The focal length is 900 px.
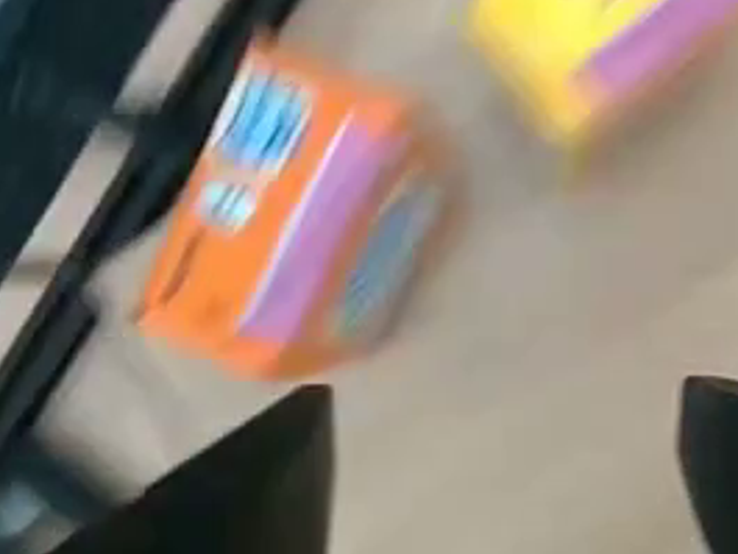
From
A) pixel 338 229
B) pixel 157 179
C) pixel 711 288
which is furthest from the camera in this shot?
pixel 157 179

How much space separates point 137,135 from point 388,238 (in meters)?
0.18

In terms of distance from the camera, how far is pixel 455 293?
0.33 metres

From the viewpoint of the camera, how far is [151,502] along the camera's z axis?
3.04 inches

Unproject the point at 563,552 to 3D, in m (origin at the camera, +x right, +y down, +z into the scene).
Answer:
(0.070, 0.098, 0.320)

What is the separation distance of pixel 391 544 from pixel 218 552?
0.27 meters

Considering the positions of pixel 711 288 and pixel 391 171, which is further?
pixel 711 288

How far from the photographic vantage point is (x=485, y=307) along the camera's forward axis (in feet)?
1.07

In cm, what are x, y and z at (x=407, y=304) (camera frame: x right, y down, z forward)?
(1.5, 1.0, 33.3)

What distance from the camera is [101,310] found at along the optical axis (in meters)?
0.35

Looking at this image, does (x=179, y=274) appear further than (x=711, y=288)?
No

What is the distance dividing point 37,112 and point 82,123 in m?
0.02

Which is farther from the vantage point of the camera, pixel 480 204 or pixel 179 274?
pixel 480 204

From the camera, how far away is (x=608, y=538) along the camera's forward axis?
31.7cm

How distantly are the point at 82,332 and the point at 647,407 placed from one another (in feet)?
0.73

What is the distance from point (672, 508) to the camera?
313 millimetres

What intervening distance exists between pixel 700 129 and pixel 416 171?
14.1 centimetres

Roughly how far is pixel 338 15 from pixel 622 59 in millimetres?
215

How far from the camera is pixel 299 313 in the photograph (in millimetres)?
208

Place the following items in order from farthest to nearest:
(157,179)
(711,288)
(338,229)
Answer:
(157,179)
(711,288)
(338,229)

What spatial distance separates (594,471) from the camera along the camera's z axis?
0.32 meters

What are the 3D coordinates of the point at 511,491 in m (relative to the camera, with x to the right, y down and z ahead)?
(0.052, 0.077, 0.324)

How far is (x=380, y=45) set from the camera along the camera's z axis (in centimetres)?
38.4
